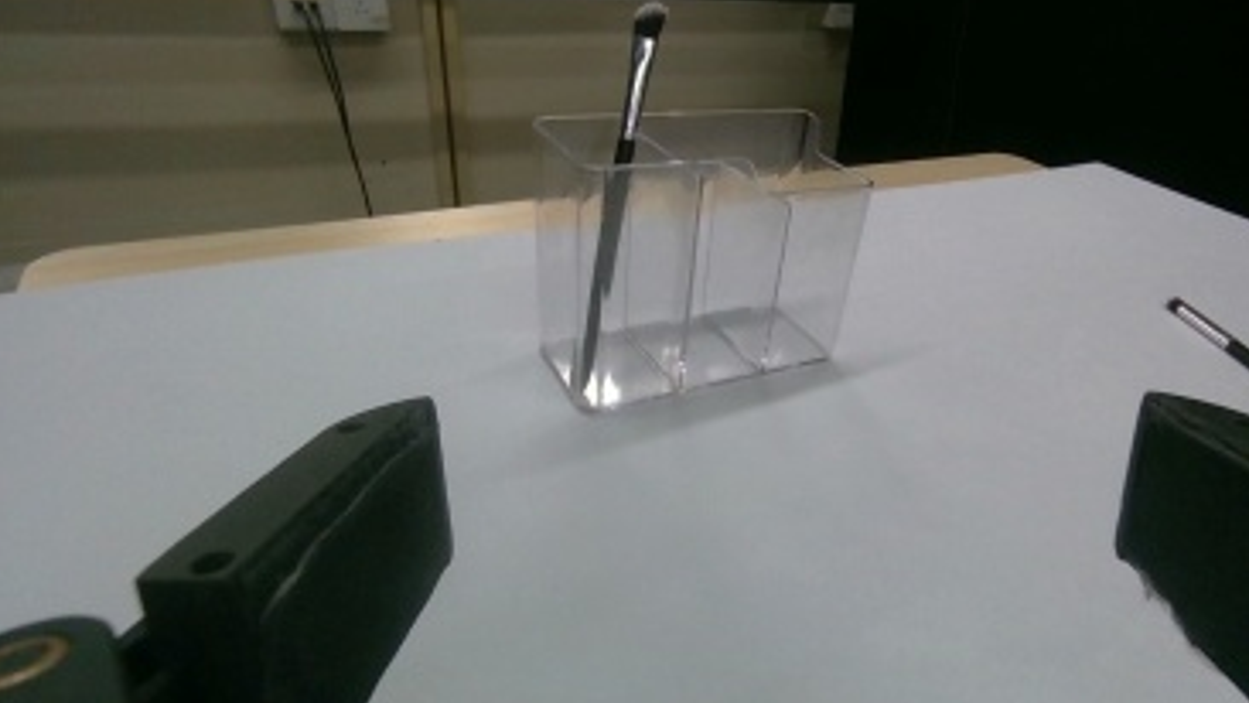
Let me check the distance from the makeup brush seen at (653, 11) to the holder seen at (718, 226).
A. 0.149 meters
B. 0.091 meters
B. 0.091 meters
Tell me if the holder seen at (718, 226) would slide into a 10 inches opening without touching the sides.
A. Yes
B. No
A. Yes
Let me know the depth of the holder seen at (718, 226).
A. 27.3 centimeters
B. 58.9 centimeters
A. 27.3 centimeters
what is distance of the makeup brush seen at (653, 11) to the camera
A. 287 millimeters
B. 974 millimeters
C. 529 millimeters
A. 287 millimeters
